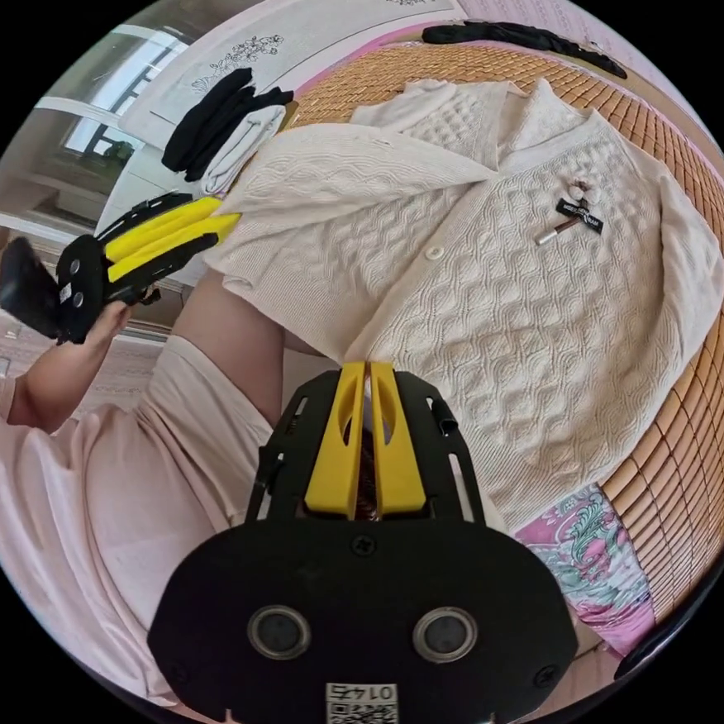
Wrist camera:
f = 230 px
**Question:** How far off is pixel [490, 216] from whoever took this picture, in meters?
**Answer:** ~0.160m.

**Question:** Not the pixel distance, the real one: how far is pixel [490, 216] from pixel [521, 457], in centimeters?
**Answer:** ~19.9cm.

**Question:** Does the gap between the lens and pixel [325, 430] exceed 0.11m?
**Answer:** No.

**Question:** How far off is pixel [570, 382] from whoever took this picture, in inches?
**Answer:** ~4.9in.

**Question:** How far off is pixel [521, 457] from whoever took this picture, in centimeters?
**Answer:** ~13.9cm.

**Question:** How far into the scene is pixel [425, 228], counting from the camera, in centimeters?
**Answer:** ~18.9cm.

